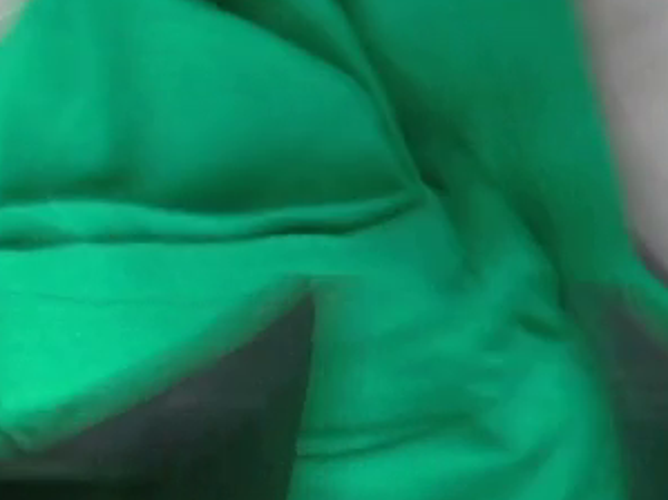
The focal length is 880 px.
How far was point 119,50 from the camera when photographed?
0.787 ft

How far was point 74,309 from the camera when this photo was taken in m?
0.270

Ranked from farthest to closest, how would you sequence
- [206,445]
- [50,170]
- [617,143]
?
1. [50,170]
2. [617,143]
3. [206,445]

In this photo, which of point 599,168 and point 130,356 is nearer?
point 599,168

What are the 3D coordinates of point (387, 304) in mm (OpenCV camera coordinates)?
(15, 14, 235)

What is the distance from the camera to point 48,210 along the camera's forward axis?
0.268 metres

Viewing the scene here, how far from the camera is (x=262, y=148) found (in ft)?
0.768

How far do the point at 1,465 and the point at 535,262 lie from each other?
16.4cm

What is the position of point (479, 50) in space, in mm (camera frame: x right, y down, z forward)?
(35, -48, 205)

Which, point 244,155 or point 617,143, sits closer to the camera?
point 617,143

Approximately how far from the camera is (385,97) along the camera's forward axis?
0.217 metres

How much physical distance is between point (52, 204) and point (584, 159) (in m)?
0.154

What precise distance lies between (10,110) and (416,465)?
0.155 meters

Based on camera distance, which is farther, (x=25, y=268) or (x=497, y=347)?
(x=25, y=268)

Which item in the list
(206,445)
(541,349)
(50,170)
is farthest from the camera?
(50,170)

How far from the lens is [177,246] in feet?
0.821

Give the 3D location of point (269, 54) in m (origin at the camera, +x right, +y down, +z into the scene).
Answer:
(-0.016, -0.050, 0.224)

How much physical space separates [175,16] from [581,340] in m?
0.133

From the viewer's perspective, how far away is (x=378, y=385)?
246mm

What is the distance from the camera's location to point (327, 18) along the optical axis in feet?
0.709

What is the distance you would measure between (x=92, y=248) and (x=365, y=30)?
0.344 ft

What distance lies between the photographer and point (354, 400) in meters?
0.251

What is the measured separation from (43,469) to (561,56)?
6.33 inches
